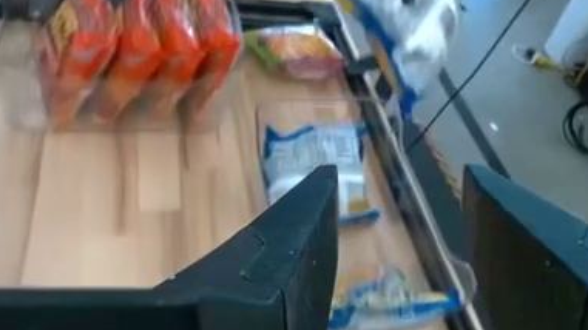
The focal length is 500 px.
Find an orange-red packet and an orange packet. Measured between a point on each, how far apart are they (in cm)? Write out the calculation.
Orange-red packet: at (182, 47), depth ≈ 55.7 cm
Orange packet: at (76, 40), depth ≈ 53.7 cm
Offset in the image plane ≈ 10.9 cm
Depth offset = 55.7 - 53.7 = 2.0 cm
Distance = √(offset in the image plane² + depth offset²) = √(10.9² + 2.0²) = 11.1 cm
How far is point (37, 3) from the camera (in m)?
0.64
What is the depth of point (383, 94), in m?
0.76
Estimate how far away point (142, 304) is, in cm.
3.4
